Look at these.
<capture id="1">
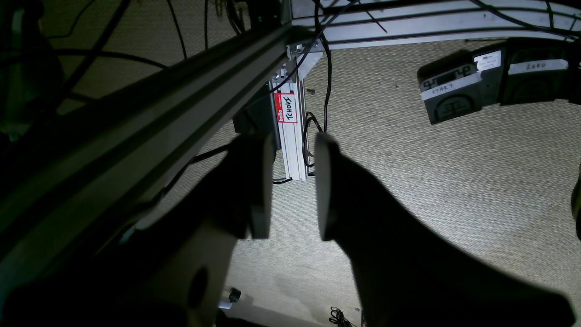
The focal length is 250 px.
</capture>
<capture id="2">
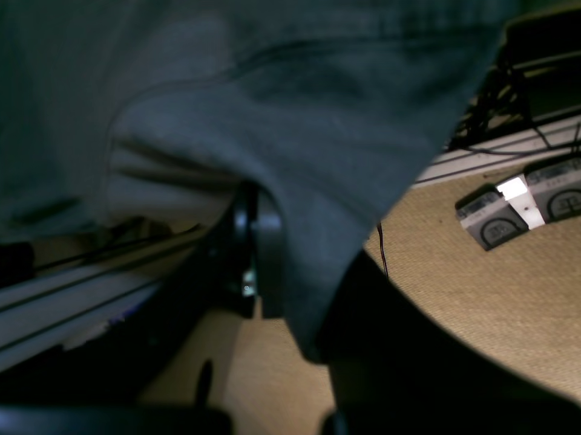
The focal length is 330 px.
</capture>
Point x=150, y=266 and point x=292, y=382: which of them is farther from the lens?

Point x=292, y=382.

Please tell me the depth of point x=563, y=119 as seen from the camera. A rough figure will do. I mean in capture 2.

59 cm.

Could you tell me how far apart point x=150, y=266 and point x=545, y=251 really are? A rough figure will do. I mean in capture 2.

76 cm.

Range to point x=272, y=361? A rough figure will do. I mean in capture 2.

117 cm.

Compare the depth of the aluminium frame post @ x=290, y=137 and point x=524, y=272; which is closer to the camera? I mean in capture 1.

The aluminium frame post @ x=290, y=137.

